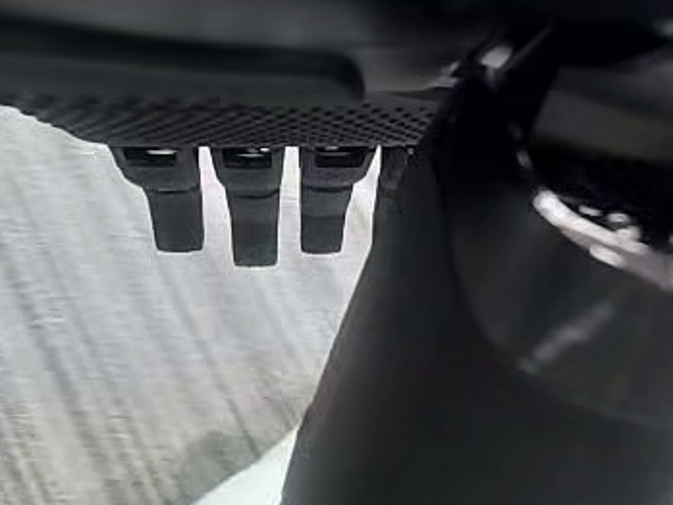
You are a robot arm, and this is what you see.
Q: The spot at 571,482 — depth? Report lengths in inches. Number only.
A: 2.9
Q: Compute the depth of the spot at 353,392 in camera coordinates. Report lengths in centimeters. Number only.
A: 8.9
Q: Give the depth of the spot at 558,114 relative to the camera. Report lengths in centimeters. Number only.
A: 6.4
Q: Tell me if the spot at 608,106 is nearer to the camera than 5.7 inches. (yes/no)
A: Yes
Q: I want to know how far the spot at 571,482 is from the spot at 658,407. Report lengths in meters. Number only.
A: 0.014
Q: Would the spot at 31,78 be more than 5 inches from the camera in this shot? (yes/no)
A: No
